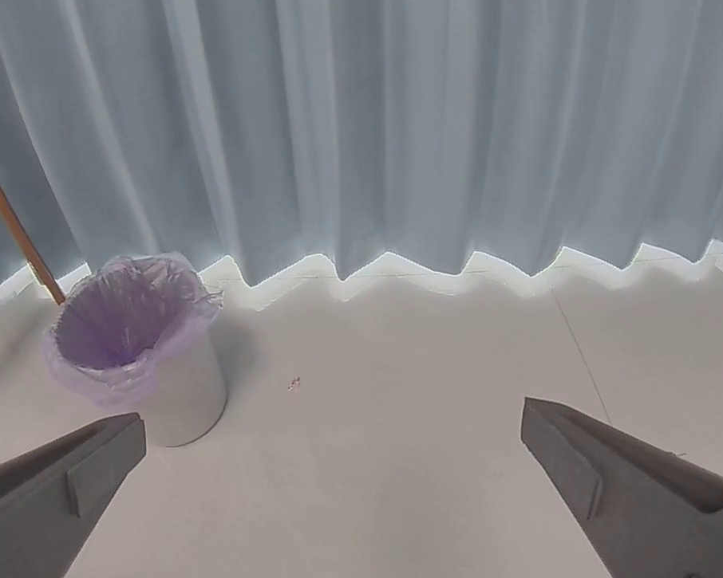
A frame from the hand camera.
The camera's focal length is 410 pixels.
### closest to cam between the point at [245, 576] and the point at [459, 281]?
the point at [245, 576]

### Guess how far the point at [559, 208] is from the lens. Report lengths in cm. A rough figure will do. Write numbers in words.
seventy-seven centimetres

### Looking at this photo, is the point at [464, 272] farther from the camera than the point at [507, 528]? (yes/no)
yes

